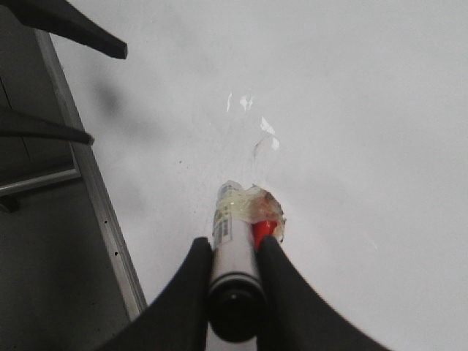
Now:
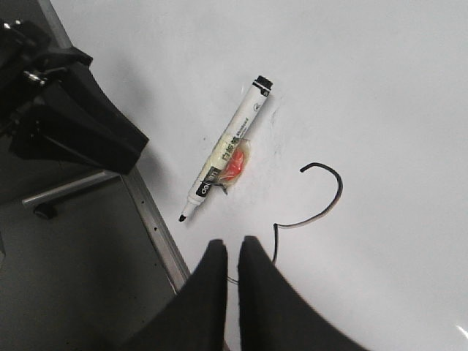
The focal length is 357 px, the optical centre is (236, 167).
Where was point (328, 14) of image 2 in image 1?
[324, 48]
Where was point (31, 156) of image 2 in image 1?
moved
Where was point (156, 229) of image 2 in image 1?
[116, 254]
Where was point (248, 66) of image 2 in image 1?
[234, 90]
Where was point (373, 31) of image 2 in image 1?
[369, 74]
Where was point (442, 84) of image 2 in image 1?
[437, 141]
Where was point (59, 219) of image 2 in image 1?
[21, 214]
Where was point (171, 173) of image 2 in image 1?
[140, 194]
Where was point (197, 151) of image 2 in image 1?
[170, 174]
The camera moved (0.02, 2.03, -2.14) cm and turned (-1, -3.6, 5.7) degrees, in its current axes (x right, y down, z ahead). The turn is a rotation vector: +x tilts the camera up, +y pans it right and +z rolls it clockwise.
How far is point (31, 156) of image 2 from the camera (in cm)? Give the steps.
Same point in image 1: it moved, so can't triangulate
Depth ≈ 23.6 cm
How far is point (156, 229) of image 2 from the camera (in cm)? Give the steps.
Same point in image 1: (116, 254)
Lens distortion: small
Without the rotation = (116, 254) rotated by (1, 3.6, -5.7) degrees = (150, 256)
Shift in y = 256 - 229 = 27 px
Pixels from centre = 256 - 167 = 89 px
Depth = (focal length × move down - pixels from centre × move ahead) / shift = (357 × 2.03 - 89 × (-2.14)) / 27 = (724.71 - (-190.46)) / 27 = 915.17 / 27 = 33.9 cm
